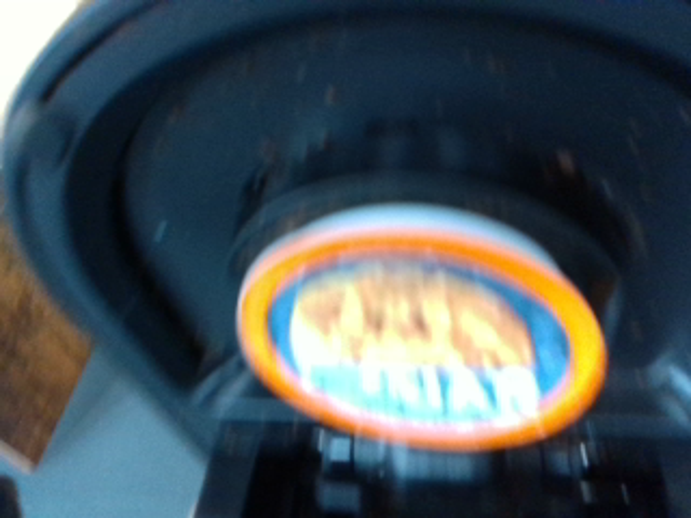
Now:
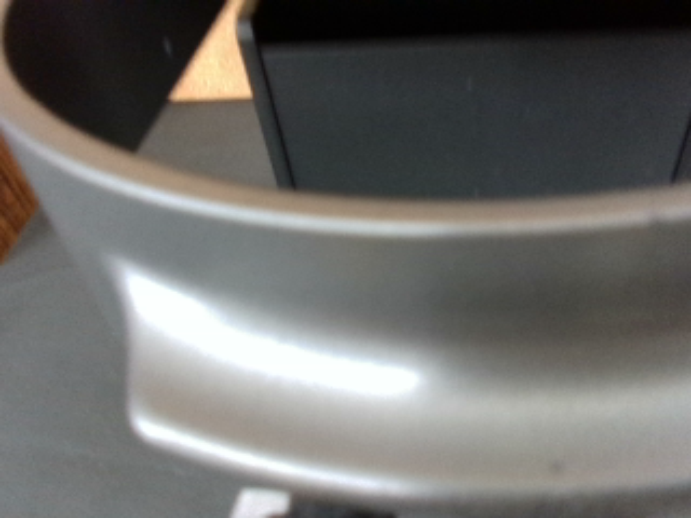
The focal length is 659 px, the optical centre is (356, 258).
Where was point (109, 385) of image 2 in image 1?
out of view
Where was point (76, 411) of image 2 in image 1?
out of view
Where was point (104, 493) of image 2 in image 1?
out of view
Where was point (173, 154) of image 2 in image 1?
hidden
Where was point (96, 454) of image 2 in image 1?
out of view
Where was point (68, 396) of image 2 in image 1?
out of view
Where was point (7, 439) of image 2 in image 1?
out of view
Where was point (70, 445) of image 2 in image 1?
out of view
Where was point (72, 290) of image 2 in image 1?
out of view
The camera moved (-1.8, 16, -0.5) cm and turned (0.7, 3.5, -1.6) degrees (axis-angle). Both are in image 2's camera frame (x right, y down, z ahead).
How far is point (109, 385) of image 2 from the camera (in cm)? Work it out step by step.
Match in image 1: out of view, so can't triangulate
Depth by eye ≈ 37.4 cm
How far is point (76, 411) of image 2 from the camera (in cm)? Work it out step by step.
Match in image 1: out of view, so can't triangulate
Depth by eye ≈ 36.5 cm
